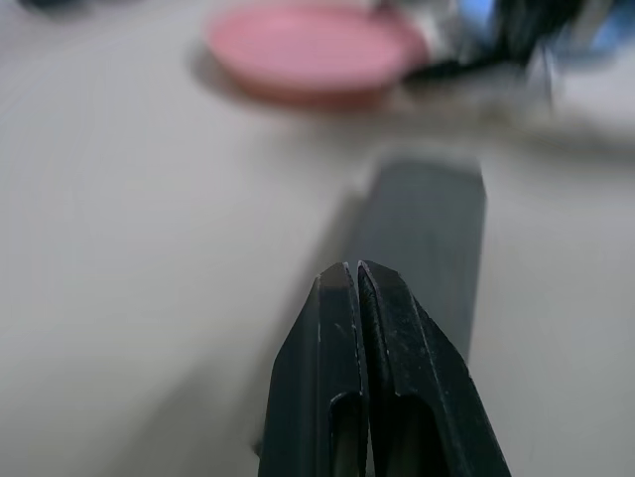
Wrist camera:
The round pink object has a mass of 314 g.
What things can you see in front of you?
I can see my dark gripper jaws, a dark grey block-like object, a round pink dish-like object, and some blurry black, white and blue items on a pale surface.

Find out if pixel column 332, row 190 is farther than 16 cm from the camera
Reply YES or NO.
YES

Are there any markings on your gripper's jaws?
Yes, the dark jaws have a few light scuffs and worn edges.

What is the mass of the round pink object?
The round pink object has a mass of 314 g.

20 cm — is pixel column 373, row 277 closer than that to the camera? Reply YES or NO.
YES

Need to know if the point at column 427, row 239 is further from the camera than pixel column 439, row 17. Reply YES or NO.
NO

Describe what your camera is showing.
My closed dark gripper jaws are in focus over a blurry pale surface, with a long dark grey object just beyond them and a round pink object and some clutter farther back.

